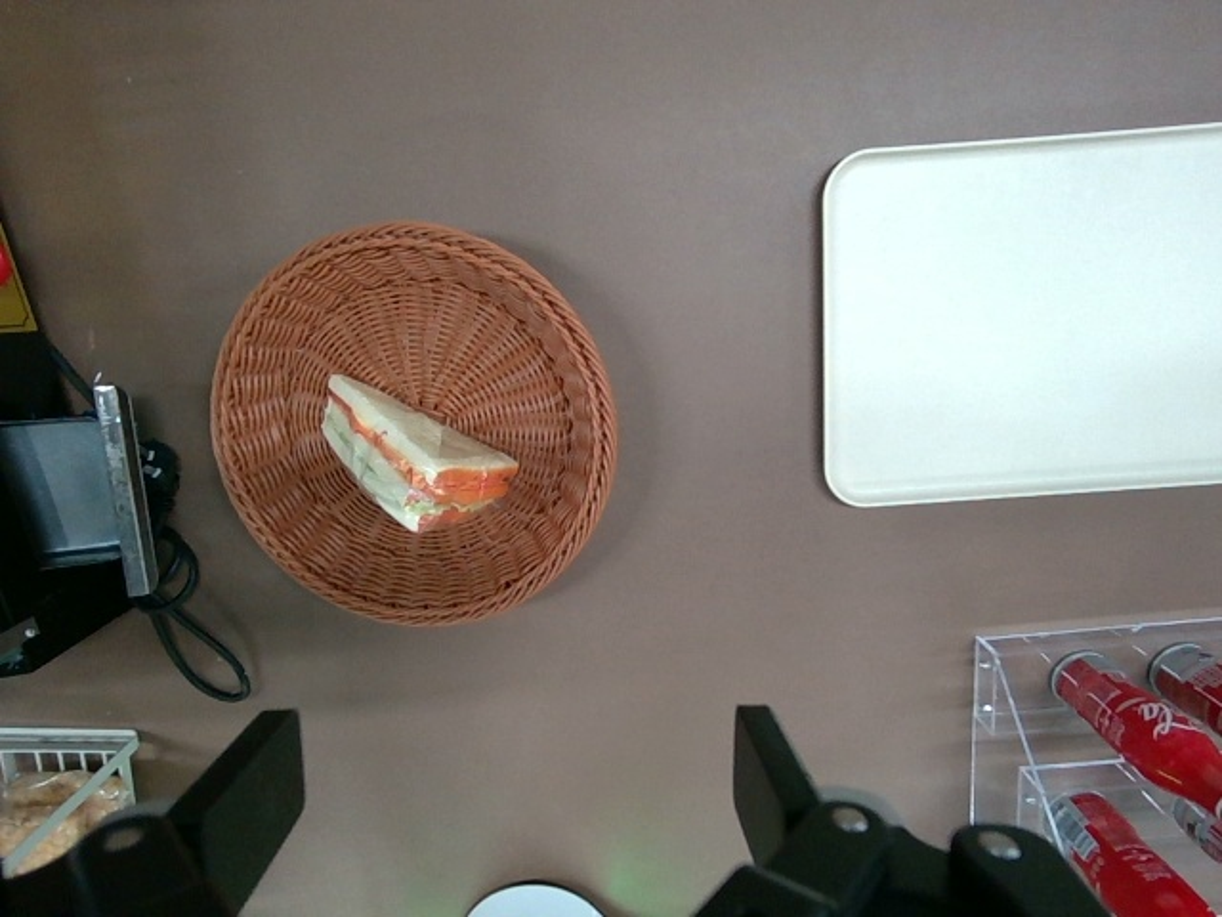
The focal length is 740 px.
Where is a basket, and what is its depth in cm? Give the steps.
Location: (417, 310)
Edges: (212, 424), (615, 424)
Size in pixels = 615 - 212 = 403 px
Actual size ≈ 29.0 cm
Depth = focal length · actual size / size in pixels = 740 · 29.0 / 403 = 53.3 cm
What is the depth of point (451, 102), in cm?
52.8
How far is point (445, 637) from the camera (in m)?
0.631
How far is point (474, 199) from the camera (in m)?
0.544
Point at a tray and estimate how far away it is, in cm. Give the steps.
Location: (1024, 287)
Edges: (1012, 139), (1036, 494)
Size in pixels = √((1036 - 1012)² + (494 - 139)²) = 356 px
Actual size ≈ 26.9 cm
Depth = focal length · actual size / size in pixels = 740 · 26.9 / 356 = 55.9 cm
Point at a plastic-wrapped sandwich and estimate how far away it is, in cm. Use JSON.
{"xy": [426, 472], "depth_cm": 46.5}
